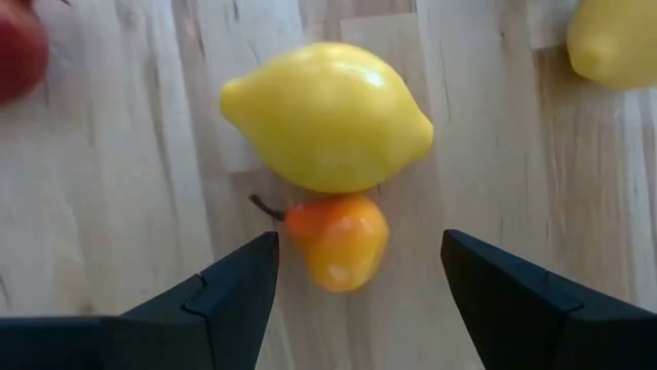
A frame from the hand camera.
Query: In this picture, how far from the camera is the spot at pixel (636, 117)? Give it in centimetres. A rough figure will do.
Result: 14 centimetres
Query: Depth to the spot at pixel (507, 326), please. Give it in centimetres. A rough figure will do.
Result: 7 centimetres
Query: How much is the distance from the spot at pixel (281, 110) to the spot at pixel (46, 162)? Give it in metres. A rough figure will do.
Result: 0.09 metres
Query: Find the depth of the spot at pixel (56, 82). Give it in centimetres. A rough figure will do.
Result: 11 centimetres
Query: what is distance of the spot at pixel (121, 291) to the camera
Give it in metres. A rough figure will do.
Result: 0.12 metres
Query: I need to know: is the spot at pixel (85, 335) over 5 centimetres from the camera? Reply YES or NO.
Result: NO
